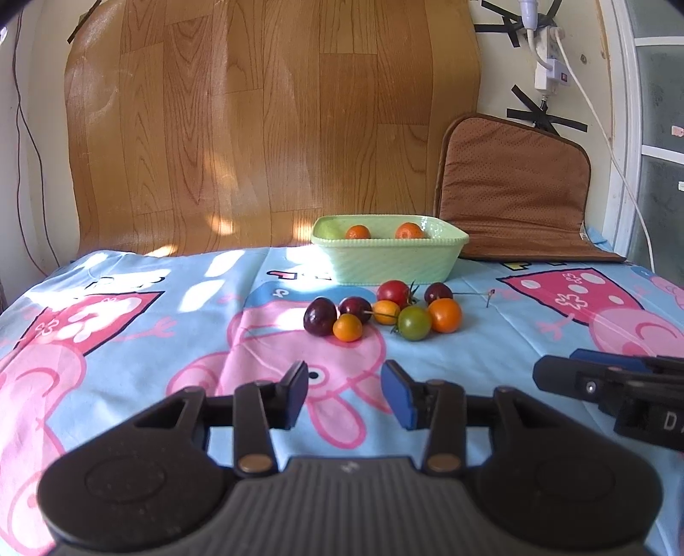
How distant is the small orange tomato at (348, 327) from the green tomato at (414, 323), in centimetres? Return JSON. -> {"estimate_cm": 5.0}
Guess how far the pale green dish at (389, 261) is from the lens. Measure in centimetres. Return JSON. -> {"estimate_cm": 32.5}
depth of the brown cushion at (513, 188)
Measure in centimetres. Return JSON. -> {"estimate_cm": 51.5}
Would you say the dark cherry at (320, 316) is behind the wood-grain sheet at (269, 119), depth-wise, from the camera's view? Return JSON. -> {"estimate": false}
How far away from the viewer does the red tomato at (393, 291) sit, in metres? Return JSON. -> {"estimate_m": 0.274}
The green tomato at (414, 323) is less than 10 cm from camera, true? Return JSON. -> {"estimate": false}
